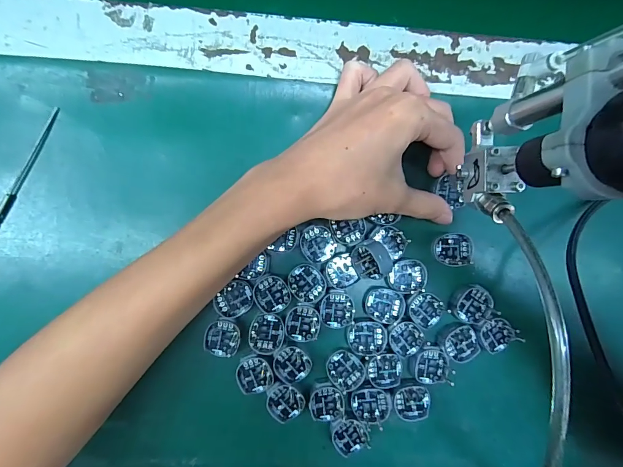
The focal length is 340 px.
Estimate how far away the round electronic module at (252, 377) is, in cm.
24.5
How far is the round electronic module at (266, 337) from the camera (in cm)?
24.5
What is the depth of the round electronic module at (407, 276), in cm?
25.3
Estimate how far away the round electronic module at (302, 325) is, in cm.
24.7
